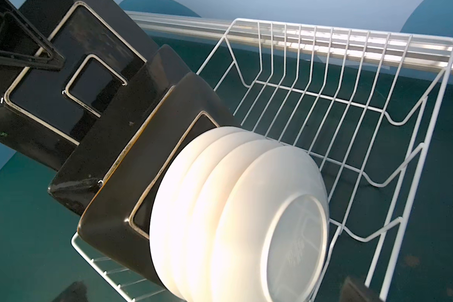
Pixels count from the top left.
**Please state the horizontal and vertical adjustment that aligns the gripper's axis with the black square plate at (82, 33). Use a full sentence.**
The in-plane displacement from the gripper axis to the black square plate at (82, 33) amounts to 5.6 in to the left and 2.6 in up.

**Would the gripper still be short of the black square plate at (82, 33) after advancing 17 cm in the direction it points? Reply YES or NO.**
YES

